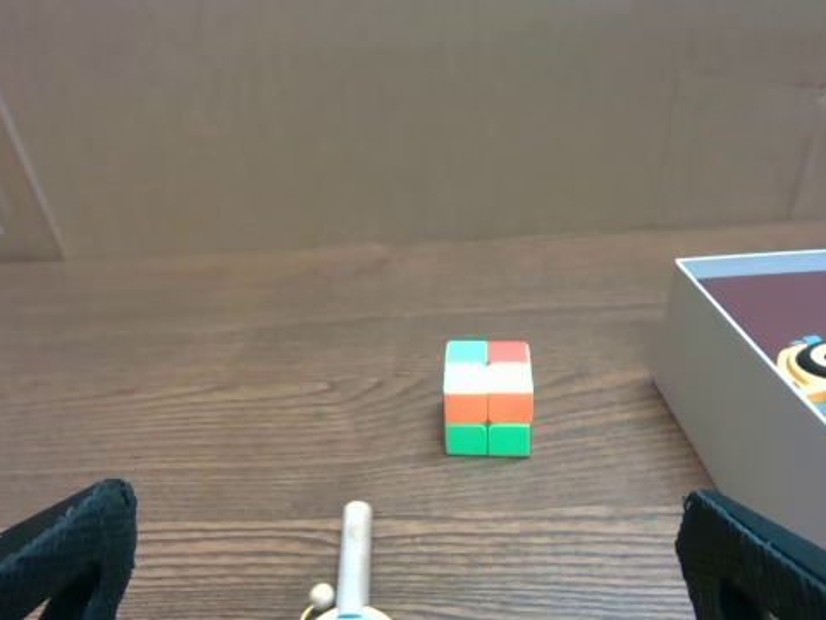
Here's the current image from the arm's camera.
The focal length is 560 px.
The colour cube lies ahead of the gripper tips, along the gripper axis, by 8 inches.
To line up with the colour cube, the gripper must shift right.
